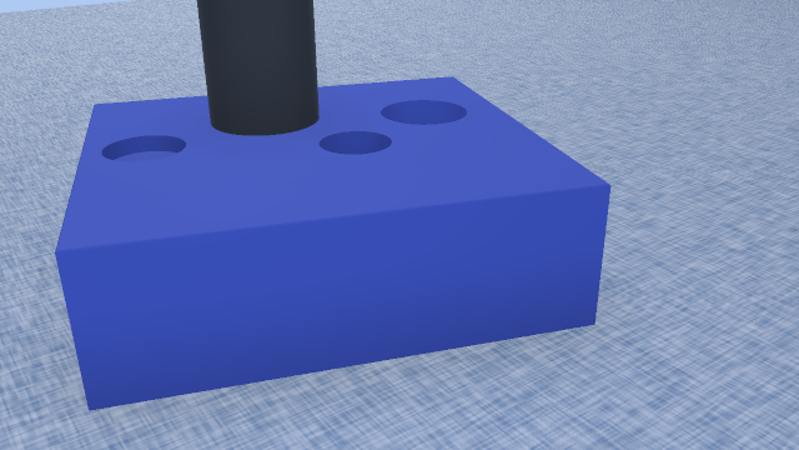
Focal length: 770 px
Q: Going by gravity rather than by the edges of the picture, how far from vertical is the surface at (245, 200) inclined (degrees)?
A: 90
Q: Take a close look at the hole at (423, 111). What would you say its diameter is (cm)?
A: 4
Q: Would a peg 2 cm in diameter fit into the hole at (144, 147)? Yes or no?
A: yes
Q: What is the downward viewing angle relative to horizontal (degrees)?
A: 25
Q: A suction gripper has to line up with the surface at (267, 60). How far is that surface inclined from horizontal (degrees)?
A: 90
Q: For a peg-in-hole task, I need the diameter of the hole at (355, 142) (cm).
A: 3
